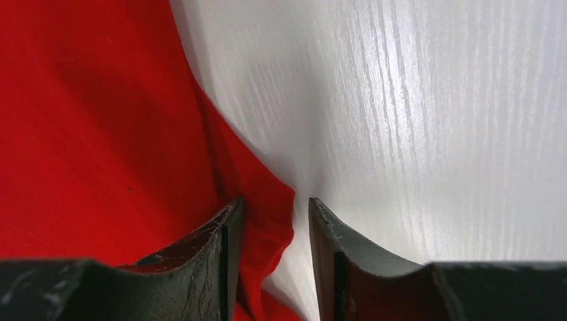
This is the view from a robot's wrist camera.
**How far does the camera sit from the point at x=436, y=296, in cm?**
3.4

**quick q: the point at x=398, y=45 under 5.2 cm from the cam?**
No.

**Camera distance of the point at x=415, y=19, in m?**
0.113

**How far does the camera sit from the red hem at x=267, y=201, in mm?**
149

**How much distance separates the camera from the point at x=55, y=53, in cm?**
11.7

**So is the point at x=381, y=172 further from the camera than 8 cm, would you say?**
Yes.

